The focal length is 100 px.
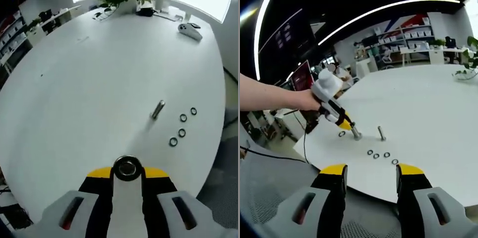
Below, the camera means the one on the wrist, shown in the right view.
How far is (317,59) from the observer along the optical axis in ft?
13.937

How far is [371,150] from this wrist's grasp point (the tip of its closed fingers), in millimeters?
211

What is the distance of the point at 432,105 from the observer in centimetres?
36.4

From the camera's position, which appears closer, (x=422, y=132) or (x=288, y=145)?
(x=422, y=132)

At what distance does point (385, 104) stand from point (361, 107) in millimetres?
140

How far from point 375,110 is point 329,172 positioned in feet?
1.469

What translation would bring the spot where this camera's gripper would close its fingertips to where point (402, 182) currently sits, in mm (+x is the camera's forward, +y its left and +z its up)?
(-58, -13, 3)

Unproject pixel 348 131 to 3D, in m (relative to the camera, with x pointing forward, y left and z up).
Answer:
(0.460, 0.045, -0.056)

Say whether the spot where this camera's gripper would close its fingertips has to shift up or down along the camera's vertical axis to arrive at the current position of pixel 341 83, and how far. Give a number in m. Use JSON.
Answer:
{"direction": "up", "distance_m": 0.151}

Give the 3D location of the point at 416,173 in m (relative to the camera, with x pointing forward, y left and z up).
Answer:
(0.076, -0.052, -0.050)

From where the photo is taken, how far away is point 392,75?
0.861 m

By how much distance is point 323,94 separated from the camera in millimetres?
258

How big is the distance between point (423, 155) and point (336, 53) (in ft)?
18.087

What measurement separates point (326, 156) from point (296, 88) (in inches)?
32.76

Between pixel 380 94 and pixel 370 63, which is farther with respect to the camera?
pixel 370 63

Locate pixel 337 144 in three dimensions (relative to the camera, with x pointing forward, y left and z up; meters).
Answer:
(0.422, 0.088, -0.105)

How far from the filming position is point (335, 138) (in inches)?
17.99

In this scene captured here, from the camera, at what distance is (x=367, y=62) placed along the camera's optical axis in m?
3.429

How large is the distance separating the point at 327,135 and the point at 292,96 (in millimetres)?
302

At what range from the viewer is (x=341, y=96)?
90.2cm

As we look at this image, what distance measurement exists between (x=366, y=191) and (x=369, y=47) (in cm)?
447.9

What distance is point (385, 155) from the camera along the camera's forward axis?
0.294m

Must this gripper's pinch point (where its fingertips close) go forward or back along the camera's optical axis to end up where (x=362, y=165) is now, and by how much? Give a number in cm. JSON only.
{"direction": "forward", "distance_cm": 17.1}

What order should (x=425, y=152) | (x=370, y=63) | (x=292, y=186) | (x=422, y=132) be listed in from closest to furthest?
(x=425, y=152) → (x=422, y=132) → (x=292, y=186) → (x=370, y=63)

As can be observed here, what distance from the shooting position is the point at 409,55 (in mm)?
3650

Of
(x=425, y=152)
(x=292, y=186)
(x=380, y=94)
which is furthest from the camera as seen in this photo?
(x=380, y=94)

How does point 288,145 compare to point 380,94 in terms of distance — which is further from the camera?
point 288,145
